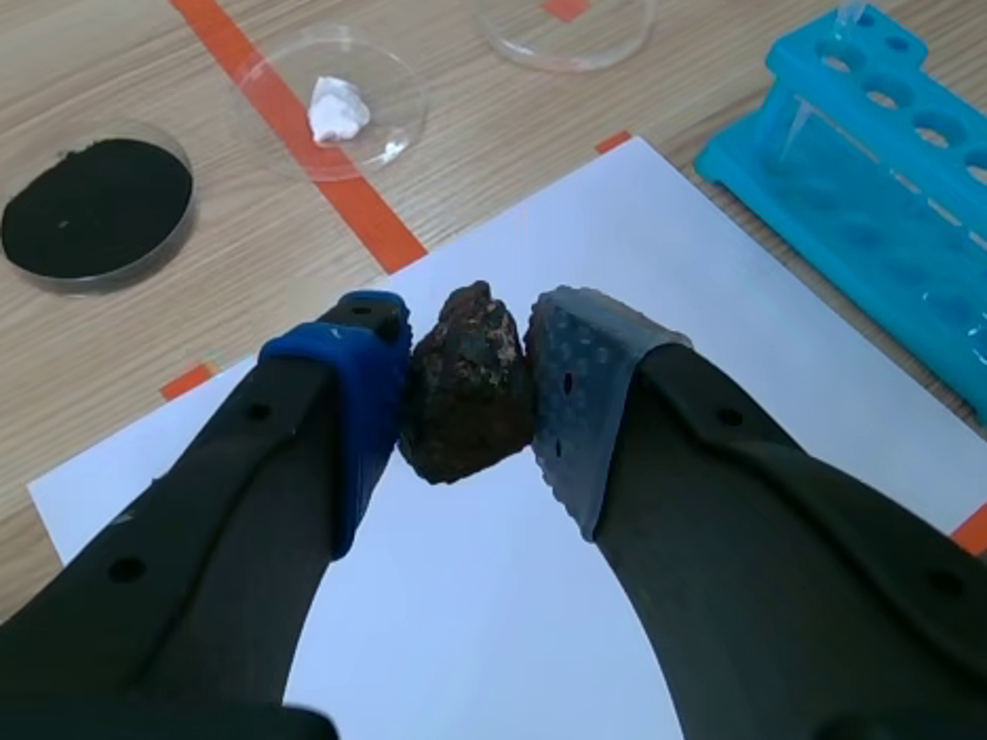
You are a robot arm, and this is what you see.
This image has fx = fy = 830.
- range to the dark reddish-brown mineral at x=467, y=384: 13.1 cm.
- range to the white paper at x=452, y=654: 26.8 cm.
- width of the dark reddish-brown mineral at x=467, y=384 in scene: 2.1 cm.
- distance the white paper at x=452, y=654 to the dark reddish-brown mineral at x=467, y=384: 16.7 cm.
